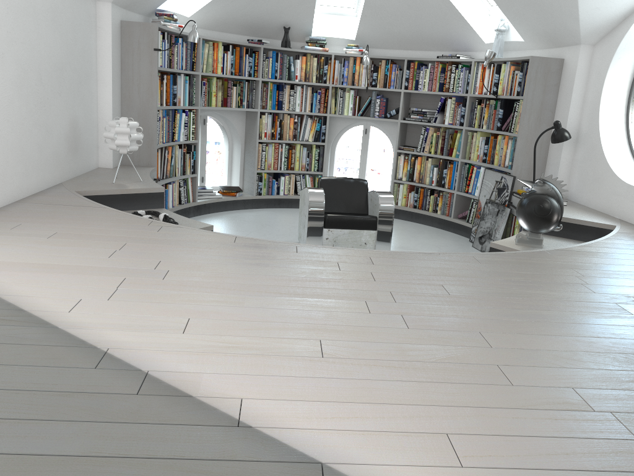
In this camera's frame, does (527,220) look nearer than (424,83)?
Yes

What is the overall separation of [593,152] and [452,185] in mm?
1865

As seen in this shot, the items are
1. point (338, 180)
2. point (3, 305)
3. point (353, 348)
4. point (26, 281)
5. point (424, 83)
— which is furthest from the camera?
point (424, 83)

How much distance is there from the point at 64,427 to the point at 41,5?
341cm

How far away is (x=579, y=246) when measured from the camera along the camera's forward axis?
3568 mm

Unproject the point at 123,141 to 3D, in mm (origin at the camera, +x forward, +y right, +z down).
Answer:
(4386, -1546, -643)

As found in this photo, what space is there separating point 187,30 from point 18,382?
5.55 meters

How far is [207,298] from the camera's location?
220 cm

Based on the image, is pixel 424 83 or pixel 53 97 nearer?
pixel 53 97

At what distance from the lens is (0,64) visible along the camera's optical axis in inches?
129

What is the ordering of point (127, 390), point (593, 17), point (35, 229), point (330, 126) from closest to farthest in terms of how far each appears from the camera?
point (127, 390) → point (35, 229) → point (593, 17) → point (330, 126)

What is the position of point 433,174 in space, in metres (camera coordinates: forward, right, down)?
(6.90, 1.47, -0.59)

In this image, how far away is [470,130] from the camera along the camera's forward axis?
652 centimetres

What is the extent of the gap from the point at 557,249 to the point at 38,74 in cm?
365

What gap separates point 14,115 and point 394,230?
14.1 feet

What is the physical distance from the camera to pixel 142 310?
2.04 metres

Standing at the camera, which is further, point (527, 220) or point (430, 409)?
point (527, 220)

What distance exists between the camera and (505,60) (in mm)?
5885

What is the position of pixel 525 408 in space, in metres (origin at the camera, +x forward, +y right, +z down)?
(1.57, 0.60, 0.54)

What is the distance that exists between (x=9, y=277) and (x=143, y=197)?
7.05 feet

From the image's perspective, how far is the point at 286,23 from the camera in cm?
685

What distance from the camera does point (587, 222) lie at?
445cm

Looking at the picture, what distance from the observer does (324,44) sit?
7.00 m
